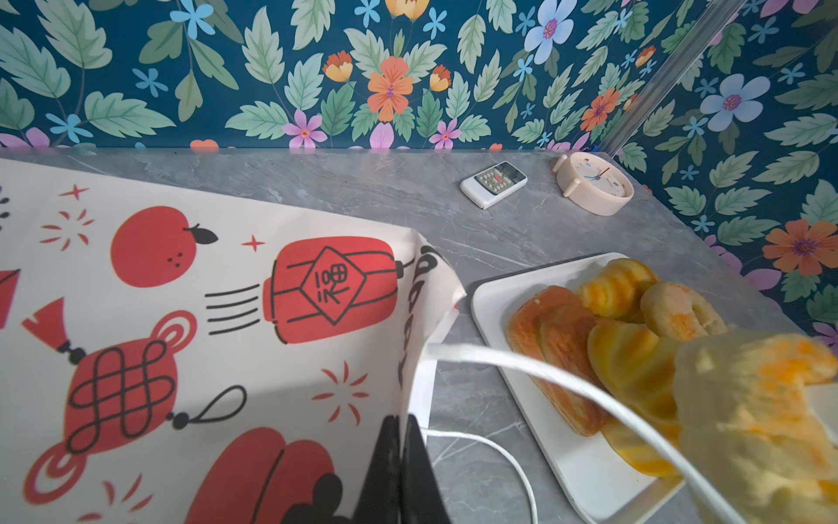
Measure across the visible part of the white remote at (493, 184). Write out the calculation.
Physical size ≈ 5.5 cm
Opposite edges: (485, 169), (502, 198)
Apparent size = √((502 - 485)² + (198 - 169)²) = 34 px
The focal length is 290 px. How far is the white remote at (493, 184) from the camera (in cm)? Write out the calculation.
Depth = focal length × physical size / apparent size = 290 × 5.5 / 34 = 46.9 cm
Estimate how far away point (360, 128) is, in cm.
45.7
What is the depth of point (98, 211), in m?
0.205
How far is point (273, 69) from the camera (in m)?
0.360
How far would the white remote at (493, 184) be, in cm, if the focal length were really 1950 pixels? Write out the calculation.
Depth = focal length × physical size / apparent size = 1950 × 5.5 / 34 = 315.4 cm
